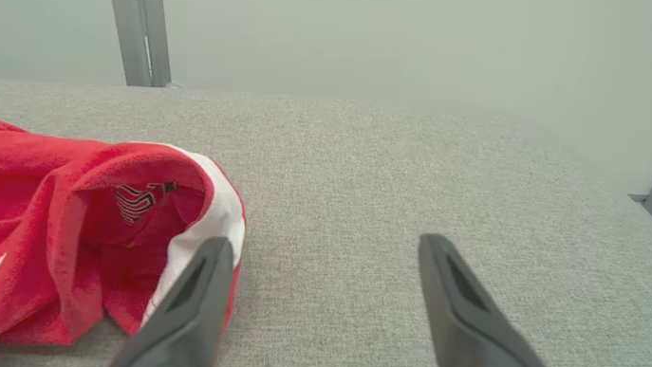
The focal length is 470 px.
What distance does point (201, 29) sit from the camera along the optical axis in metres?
0.677

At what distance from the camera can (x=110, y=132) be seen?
0.340 meters

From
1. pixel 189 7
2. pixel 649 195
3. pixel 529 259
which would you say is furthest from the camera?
pixel 649 195

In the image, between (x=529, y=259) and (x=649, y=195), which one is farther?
(x=649, y=195)

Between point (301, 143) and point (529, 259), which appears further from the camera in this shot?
point (301, 143)

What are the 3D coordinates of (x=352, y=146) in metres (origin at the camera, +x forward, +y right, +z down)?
(0.364, 0.020, -0.029)

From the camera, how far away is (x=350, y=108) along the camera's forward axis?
0.426 m

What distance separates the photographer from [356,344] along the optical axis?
0.214 meters

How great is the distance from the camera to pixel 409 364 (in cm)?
20.9

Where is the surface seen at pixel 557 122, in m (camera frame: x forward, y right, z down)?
(0.775, 0.376, -0.098)

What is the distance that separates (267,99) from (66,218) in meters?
0.279

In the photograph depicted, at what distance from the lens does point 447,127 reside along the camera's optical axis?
412 millimetres

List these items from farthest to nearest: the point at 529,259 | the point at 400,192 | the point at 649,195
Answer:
the point at 649,195
the point at 400,192
the point at 529,259

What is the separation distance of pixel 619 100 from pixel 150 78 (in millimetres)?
734

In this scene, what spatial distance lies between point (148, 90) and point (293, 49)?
1.047ft

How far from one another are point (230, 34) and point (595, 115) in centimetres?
59.0

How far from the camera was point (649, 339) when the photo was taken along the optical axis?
0.241 m

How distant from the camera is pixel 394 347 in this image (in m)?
0.215

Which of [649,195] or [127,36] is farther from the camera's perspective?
[649,195]

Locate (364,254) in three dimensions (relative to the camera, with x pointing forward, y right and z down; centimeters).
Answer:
(26.4, 2.2, 4.0)

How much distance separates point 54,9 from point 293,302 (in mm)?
628

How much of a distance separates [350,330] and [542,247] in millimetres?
144

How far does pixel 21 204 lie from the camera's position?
0.206m
